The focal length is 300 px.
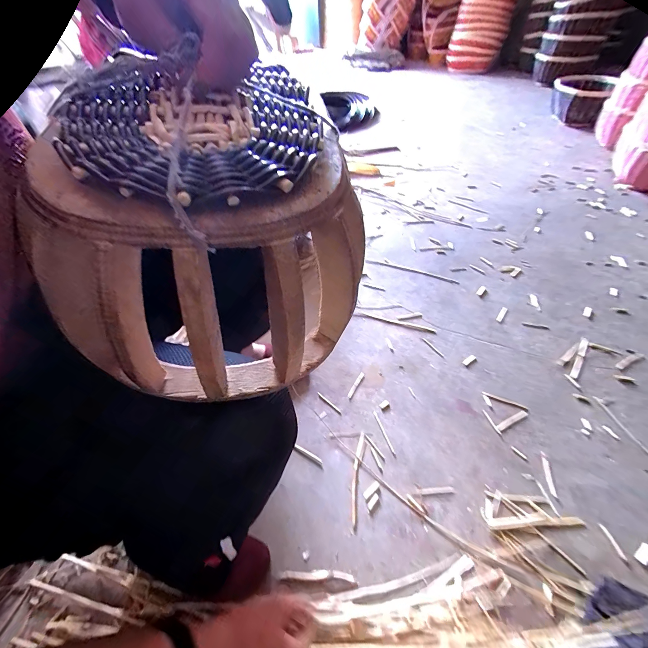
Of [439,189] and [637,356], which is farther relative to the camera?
[439,189]

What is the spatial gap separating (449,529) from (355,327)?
0.485 m

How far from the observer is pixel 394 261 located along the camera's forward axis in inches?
40.59

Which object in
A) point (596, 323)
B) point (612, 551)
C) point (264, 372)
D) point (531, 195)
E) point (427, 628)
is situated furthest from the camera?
point (531, 195)

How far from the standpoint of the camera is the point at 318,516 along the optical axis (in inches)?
22.74

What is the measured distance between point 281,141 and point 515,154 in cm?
190.2

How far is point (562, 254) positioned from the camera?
3.390 ft

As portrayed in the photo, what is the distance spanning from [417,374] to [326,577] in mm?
447

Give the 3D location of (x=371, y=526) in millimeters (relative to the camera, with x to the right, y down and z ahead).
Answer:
(86, 367, 561)

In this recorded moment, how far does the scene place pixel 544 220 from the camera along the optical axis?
112.9 centimetres

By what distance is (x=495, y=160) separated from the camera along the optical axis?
154.8 centimetres

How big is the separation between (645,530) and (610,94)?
2245 mm

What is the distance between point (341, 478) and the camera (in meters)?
0.617

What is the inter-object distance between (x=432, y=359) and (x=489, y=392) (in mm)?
143

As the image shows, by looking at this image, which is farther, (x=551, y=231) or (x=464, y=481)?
(x=551, y=231)

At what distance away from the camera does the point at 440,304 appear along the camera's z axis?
2.996 feet

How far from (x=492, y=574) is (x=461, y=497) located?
11.3cm

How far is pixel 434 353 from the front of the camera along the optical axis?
799 millimetres

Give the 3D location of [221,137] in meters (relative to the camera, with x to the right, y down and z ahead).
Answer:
(-0.064, -0.117, 0.185)

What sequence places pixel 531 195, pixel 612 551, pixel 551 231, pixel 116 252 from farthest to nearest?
1. pixel 531 195
2. pixel 551 231
3. pixel 612 551
4. pixel 116 252

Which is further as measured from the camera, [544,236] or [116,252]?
[544,236]

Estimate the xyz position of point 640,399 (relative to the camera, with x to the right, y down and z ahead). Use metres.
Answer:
(0.713, 0.169, 0.704)

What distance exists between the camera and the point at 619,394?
28.07 inches
